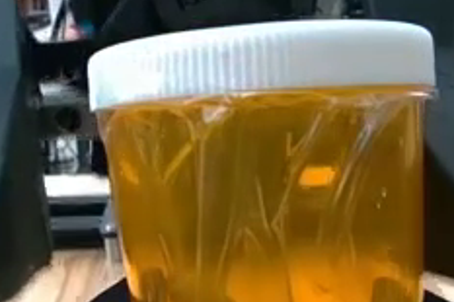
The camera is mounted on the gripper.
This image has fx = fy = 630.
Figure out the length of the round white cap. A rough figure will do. I'd put the round white cap at 4 centimetres.
